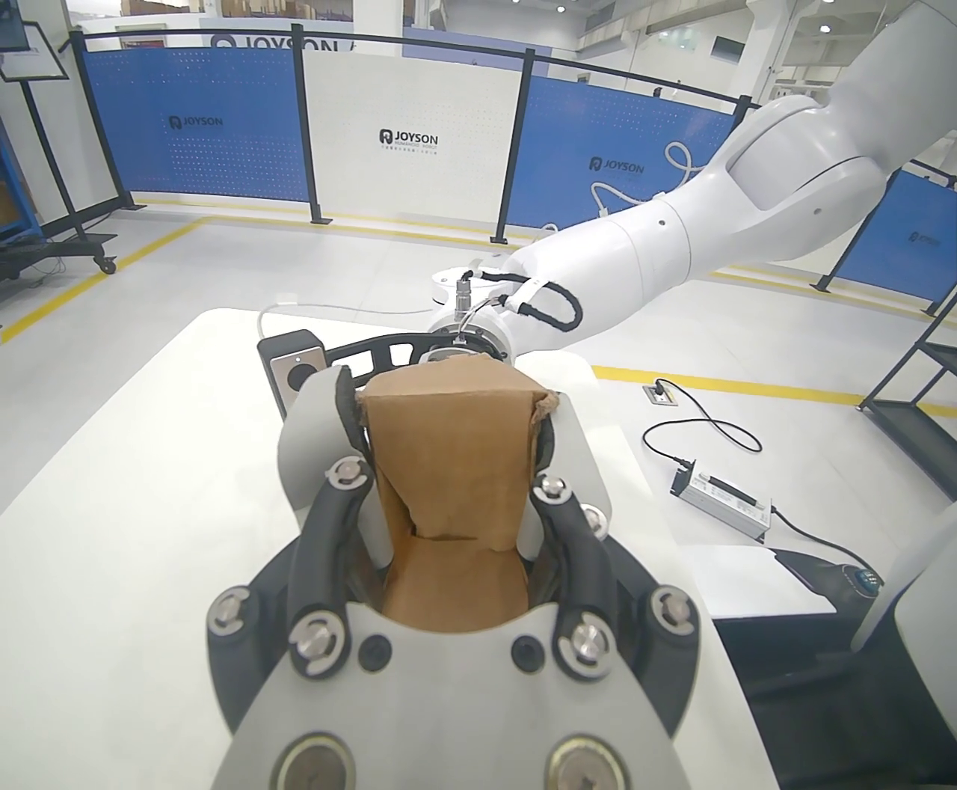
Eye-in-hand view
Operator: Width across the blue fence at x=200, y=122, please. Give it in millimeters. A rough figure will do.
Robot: 909
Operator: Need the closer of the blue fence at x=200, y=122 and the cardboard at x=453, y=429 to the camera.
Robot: cardboard
